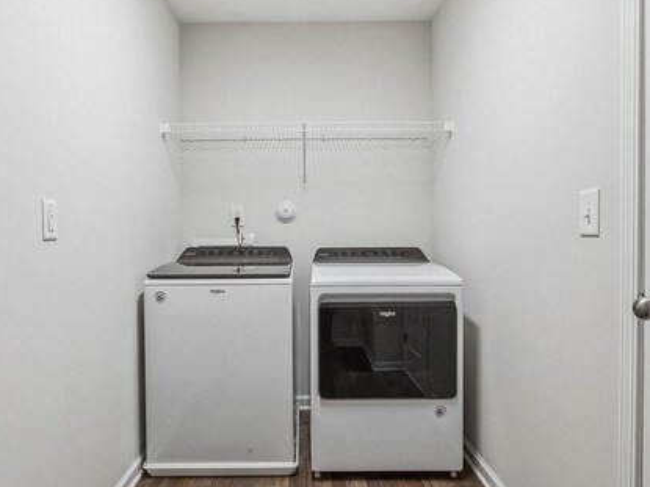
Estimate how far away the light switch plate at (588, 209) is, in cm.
123.9
